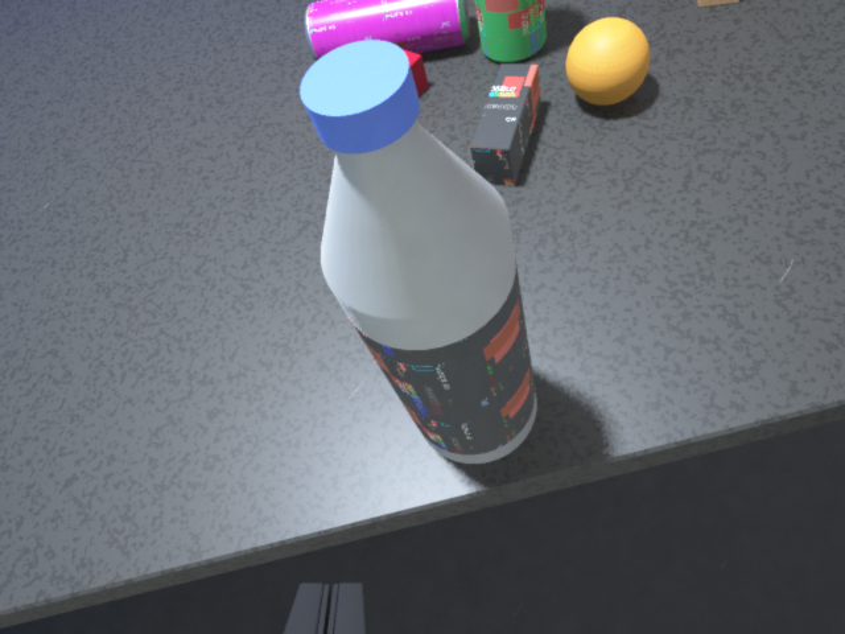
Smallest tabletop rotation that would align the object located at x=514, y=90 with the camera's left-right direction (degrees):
72
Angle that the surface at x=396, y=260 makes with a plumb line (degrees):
26
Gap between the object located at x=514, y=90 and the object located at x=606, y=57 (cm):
1.9
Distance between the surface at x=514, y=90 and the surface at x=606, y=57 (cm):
6.3
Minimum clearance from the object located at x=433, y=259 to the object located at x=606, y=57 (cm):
19.9
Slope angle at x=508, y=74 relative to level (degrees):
0
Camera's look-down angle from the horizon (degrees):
56
